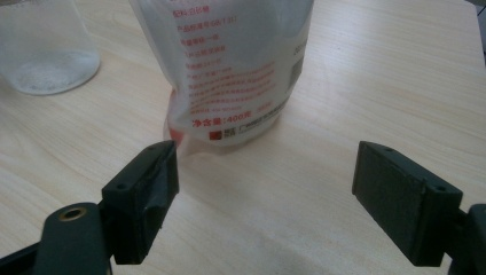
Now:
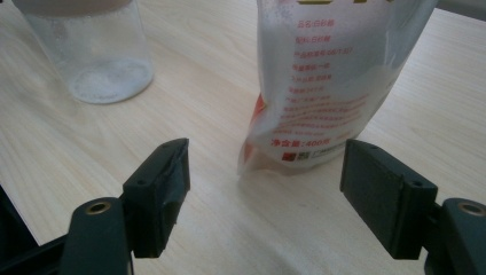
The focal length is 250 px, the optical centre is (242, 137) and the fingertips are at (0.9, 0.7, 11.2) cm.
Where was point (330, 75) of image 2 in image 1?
[223, 46]
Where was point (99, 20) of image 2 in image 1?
out of view
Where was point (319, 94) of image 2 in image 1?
[218, 67]
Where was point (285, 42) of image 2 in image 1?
[165, 18]
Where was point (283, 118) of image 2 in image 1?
[192, 97]
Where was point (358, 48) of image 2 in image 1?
[242, 16]
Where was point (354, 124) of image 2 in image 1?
[272, 93]
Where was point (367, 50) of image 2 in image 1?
[253, 17]
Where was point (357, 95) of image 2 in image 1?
[260, 64]
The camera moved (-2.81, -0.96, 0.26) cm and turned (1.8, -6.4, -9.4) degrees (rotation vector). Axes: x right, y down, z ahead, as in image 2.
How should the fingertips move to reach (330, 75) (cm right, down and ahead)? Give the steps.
Same point in image 1: (223, 46)
Lens distortion: small
Without the rotation = (223, 46) rotated by (-1.8, 6.4, 9.4) degrees = (265, 55)
Parallax in x = 265 - 330 = -65 px
Pixels from centre = 265 - 242 = 23 px
Depth = (focal length * move right - pixels from centre * move ahead) / parallax = (250 * (-2.81) - 23 * 0.26) / (-65) = (-702.5 - 5.98) / (-65) = -708.48 / (-65) = 10.9 cm
Right of the camera = (x - centre x) * depth / focal length = (330 - 242) * 10.9 / 250 = 3.8 cm
Down from the camera = (y - centre y) * depth / focal length = (75 - 137) * 10.9 / 250 = -2.7 cm
Offset = (right, down, depth) - fingertips = (3.8, -2.7, 10.9) - (0.9, 0.7, 11.2) = (2.9, -3.4, -0.3) cm
Between the fingers? no
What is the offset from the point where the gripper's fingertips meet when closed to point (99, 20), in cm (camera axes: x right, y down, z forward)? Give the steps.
Same point in image 1: out of view, so can't triangulate
Estimated depth: about 16.9 cm
Right of the camera: about -9.8 cm
Down from the camera: about -8.0 cm
Offset = (right, down, depth) - fingertips = (-9.8, -8.0, 16.9) - (0.9, 0.7, 11.2) = (-10.7, -8.7, 5.7) cm
Between the fingers? no
